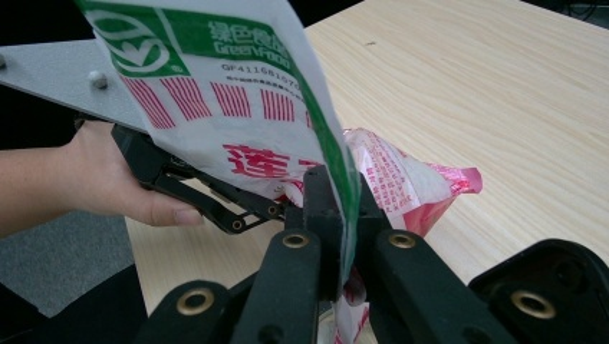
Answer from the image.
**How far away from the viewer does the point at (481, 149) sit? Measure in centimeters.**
Around 30.6 cm.

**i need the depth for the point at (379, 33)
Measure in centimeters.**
The depth is 45.5 cm.

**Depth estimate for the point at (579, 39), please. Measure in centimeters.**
Looks like 38.0 cm.

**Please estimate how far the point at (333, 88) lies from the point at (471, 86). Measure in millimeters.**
They're about 161 mm apart.

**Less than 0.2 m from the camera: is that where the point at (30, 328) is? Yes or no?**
no

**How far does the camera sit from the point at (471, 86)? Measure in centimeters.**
Looks like 36.0 cm.

